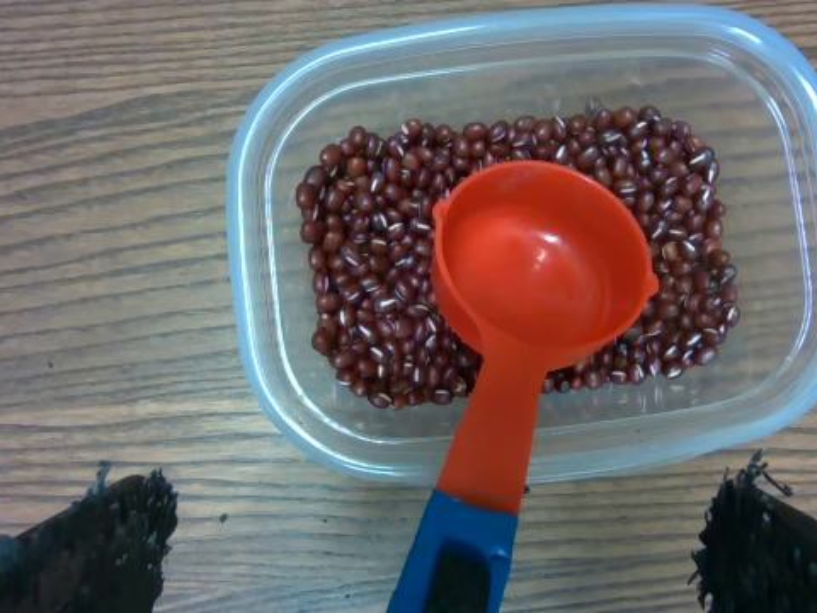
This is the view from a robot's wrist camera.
The range from the camera to the bowl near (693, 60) is 15.0 cm.
Relative to the jaws and in their own frame, the orange scoop is 3.1 cm right, 0.5 cm up and 9.0 cm forward.
To aim the arm at the bowl, jog it 6.7 cm right and 6.9 cm up.
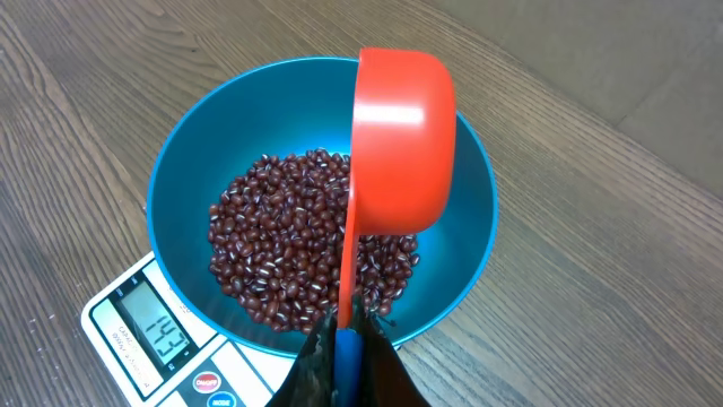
The range from the camera to the blue bowl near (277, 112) is 23.4 cm.
Relative to the jaws and in their own frame, the orange scoop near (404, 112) is 1.3 cm right, 5.2 cm up and 2.9 cm forward.
To aim the arm at the blue bowl, jog it 5.3 cm left and 2.6 cm up.
